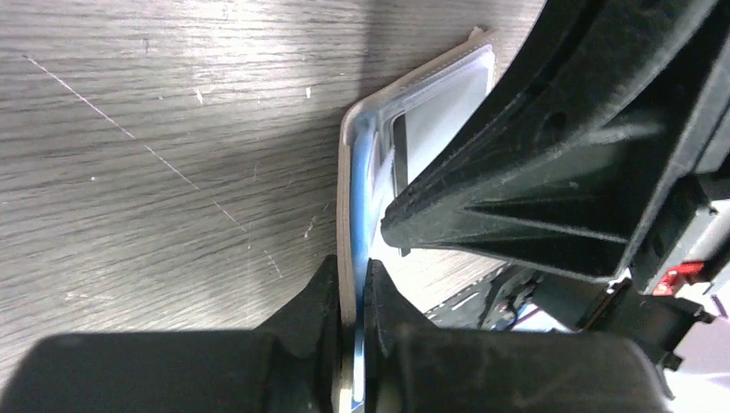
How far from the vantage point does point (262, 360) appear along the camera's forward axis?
3.2 cm

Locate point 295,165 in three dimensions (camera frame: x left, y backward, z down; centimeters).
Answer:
(2.4, -13.8, -1.4)

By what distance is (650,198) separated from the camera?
0.096 metres

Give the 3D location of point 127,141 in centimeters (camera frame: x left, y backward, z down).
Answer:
(5.9, -9.8, -1.6)

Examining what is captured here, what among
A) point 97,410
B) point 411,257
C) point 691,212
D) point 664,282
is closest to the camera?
point 97,410

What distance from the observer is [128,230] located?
109mm

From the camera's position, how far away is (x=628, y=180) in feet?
0.342

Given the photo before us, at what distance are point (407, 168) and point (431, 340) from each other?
0.467ft

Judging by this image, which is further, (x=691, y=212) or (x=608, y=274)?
(x=608, y=274)

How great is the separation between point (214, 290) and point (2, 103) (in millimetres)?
85

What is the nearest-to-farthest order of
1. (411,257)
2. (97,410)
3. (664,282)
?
(97,410)
(664,282)
(411,257)

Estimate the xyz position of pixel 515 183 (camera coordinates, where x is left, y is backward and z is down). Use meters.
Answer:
(-0.043, -0.117, -0.007)

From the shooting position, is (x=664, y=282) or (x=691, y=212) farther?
(x=664, y=282)

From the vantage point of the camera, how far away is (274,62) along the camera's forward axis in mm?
113

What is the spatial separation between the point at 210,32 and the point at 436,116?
99 mm

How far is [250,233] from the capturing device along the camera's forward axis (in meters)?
0.141

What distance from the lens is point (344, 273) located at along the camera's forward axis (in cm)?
11.7

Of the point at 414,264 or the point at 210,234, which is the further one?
the point at 414,264

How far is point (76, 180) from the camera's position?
0.094m

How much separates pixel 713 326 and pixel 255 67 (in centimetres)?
39.4

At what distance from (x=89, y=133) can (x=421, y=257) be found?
18.5cm

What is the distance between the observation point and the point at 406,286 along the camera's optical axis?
0.818ft

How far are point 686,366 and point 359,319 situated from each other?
1.152 ft
